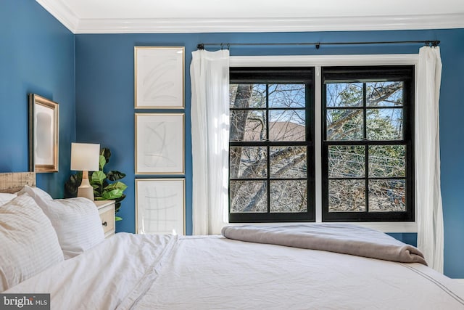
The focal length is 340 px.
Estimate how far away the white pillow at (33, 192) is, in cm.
185.5
